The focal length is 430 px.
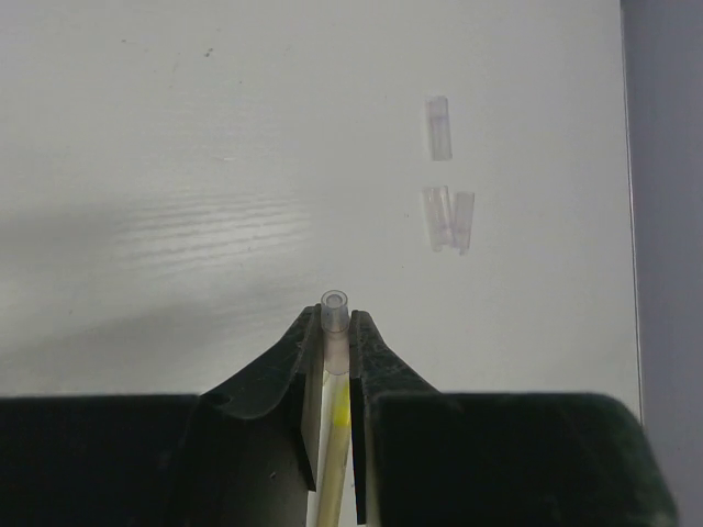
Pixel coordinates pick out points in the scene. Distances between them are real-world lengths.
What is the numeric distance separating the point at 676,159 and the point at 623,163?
0.275ft

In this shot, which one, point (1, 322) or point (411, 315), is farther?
point (411, 315)

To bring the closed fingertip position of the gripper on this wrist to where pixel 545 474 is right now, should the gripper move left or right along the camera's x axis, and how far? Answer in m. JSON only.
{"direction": "right", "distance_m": 0.020}

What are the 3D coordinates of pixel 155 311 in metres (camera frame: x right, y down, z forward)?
(-0.087, 0.018, 0.188)

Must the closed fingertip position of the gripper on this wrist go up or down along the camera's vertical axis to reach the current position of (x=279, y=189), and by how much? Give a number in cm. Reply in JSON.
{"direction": "up", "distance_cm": 5.8}

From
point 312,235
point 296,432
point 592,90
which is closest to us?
point 296,432

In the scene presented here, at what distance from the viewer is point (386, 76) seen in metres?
0.26

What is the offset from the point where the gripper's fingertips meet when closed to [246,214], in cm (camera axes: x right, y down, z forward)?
(-4.7, -4.3, 6.2)

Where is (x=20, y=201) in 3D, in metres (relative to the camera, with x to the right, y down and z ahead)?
(-0.126, -0.026, 0.160)

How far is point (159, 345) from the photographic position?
0.19 m

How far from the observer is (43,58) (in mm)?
163

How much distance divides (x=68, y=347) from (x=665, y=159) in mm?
594

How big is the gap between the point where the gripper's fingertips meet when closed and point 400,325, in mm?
129

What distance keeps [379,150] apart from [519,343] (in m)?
0.20

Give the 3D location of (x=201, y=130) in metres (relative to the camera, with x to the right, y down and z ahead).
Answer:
(-0.071, -0.065, 0.198)

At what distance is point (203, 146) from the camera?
199mm

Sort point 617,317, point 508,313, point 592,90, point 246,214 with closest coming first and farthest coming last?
1. point 246,214
2. point 508,313
3. point 592,90
4. point 617,317

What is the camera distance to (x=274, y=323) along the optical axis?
22.1cm

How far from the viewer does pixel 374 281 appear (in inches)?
10.20

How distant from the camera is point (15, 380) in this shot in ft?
0.53

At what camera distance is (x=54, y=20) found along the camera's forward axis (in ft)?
0.54

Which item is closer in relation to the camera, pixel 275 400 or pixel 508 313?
pixel 275 400

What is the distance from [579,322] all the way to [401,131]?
267 mm

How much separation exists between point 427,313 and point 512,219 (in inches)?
4.56

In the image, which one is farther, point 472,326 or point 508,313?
point 508,313

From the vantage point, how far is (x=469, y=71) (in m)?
0.31

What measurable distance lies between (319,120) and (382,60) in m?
0.06
